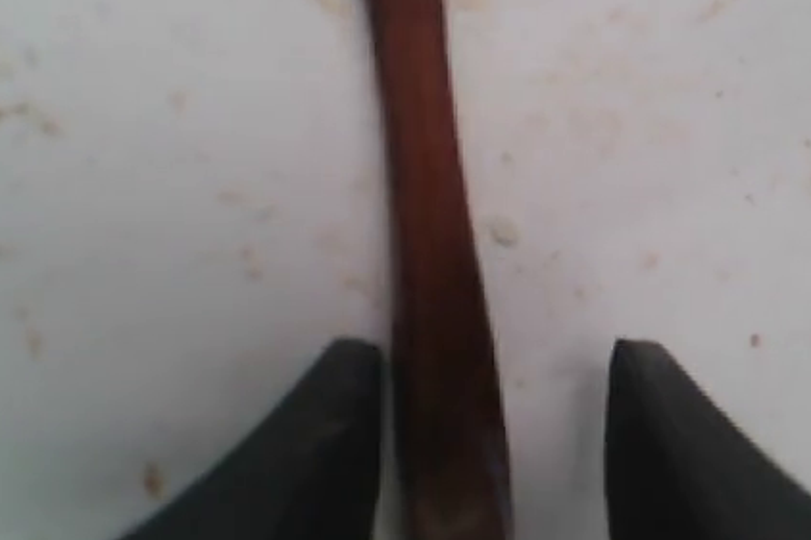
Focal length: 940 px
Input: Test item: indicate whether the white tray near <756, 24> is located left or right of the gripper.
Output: right
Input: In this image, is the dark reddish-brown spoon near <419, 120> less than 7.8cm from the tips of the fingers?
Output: Yes
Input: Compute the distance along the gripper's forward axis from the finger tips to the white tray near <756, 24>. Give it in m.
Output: 0.027m more.
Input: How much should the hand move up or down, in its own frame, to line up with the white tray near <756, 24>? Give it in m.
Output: The gripper should go 0.043m up.
